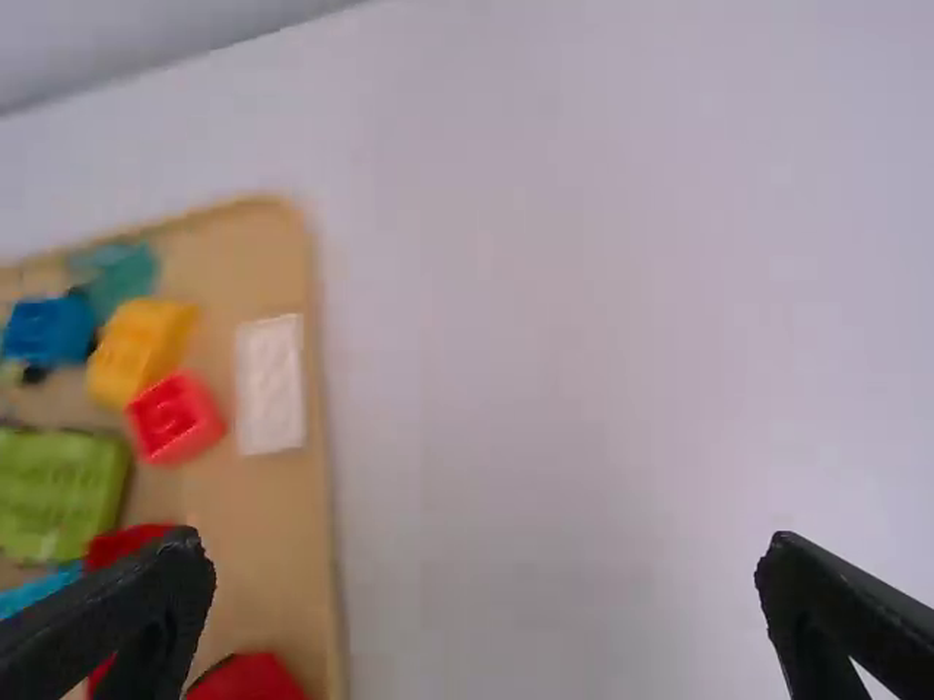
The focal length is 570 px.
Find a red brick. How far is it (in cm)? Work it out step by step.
Position in the image: (177, 417)
Endpoints: (153, 385), (193, 455)
Span in the image = √((193 − 153)² + (455 − 385)²) = 81 px
Physical span ≈ 3.7 cm
Distance = focal length × physical span ÷ span in the image = 570 × 3.7 ÷ 81 = 26.0 cm
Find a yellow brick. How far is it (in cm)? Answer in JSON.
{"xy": [140, 352], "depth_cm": 27.4}
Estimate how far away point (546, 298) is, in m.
0.267
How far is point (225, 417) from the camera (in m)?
0.276
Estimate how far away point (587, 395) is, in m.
0.249
